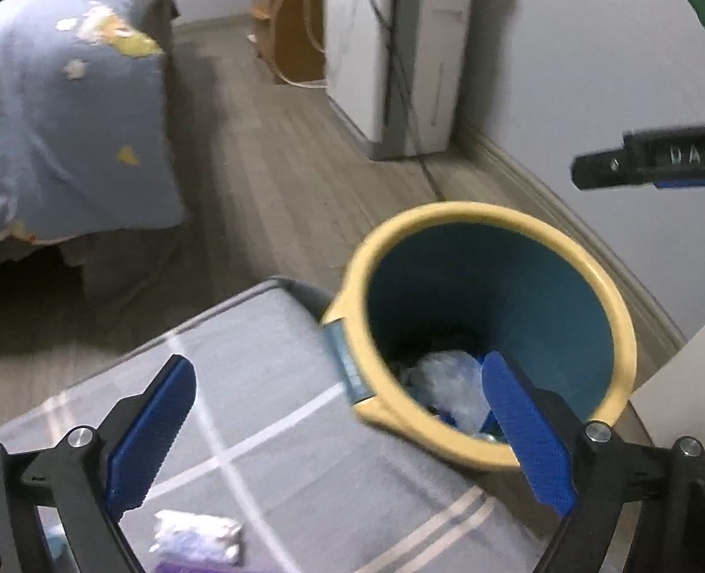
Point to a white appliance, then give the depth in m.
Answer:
(396, 46), 0.683 m

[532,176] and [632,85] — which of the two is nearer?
[632,85]

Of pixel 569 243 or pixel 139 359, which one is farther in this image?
pixel 569 243

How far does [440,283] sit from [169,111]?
1.167 meters

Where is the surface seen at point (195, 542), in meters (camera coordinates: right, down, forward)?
(-0.096, 0.164, 0.181)

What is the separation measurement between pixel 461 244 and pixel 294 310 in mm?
188

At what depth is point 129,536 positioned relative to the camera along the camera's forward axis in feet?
0.597

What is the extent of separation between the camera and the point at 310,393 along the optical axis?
0.861 feet

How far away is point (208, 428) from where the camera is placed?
0.242 metres

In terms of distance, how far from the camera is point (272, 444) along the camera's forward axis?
238 millimetres

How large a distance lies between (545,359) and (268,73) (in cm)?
147.7

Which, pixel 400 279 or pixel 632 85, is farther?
pixel 632 85

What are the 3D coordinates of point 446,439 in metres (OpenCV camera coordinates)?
(0.057, 0.094, 0.212)

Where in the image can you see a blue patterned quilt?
(5,107)

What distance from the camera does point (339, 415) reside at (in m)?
0.252

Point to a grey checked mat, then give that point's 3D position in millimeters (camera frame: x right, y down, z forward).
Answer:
[280,400], at (-51, 83, 259)

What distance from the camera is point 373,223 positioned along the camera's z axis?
0.746 m

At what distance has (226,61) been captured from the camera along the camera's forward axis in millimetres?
1494

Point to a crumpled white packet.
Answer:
(200, 534)

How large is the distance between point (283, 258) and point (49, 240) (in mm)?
406

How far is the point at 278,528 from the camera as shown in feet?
0.661

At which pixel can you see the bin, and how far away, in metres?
[487, 217], 0.361 metres
